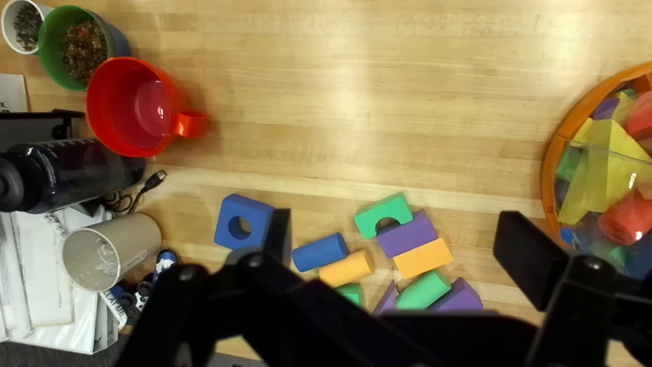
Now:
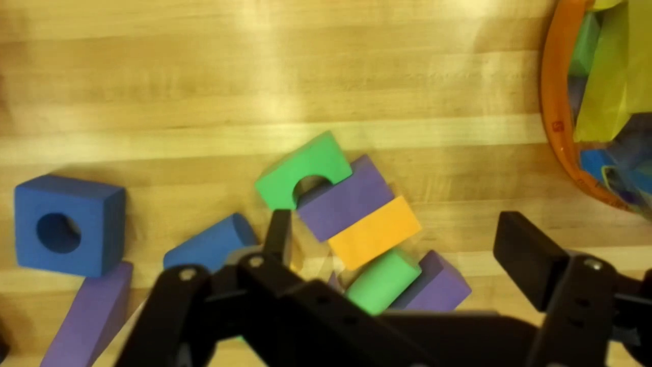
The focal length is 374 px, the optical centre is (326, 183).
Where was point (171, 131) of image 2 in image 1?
[308, 179]
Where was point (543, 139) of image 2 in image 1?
[542, 216]
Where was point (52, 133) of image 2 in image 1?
[242, 171]
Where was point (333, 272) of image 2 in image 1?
[393, 280]
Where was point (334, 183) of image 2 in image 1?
[401, 224]
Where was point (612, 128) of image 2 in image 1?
[575, 217]
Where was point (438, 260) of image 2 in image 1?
[463, 283]
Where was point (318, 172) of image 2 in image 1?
[392, 216]
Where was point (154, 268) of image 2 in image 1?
hidden
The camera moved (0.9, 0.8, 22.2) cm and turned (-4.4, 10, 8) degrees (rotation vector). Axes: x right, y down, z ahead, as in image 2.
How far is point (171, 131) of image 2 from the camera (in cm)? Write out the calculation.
In image 1: (308, 179)
Lens distortion: small
Corrected for the turn = (308, 179) rotated by (4.4, -10, -8) degrees = (239, 157)
Disparity in x = 239 - 171 = 68 px
Pixels from centre = 239 - 326 = -87 px
Depth = (focal length * move right - pixels from centre * move ahead) / disparity = (374 * 0.9 - (-87) * 22.2) / 68 = (336.6 - (-1931.4)) / 68 = 2268 / 68 = 33.4 cm
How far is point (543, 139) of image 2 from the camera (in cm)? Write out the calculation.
In image 1: (542, 216)
Lens distortion: small
Corrected for the turn = (542, 216) rotated by (4.4, -10, -8) degrees = (463, 162)
Disparity in x = 463 - 543 = -80 px
Pixels from centre = 463 - 326 = 137 px
Depth = (focal length * move right - pixels from centre * move ahead) / disparity = (374 * 0.9 - 137 * 22.2) / (-80) = (336.6 - 3041.4) / (-80) = -2704.8 / (-80) = 33.8 cm
